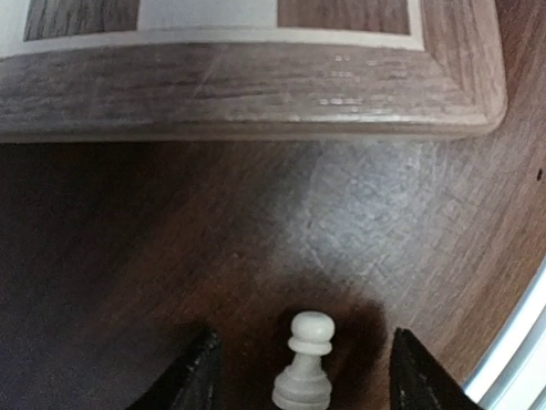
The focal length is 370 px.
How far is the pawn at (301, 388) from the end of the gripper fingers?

approx. 1.2 cm

